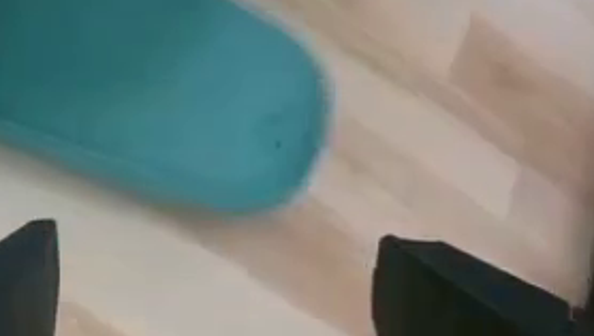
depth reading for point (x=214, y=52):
23.5 cm
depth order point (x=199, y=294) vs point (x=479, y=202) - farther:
point (x=479, y=202)
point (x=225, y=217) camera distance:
27.2 cm
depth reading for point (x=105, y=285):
24.3 cm
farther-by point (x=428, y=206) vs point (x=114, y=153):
10.6 cm
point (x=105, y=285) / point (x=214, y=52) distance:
9.1 cm
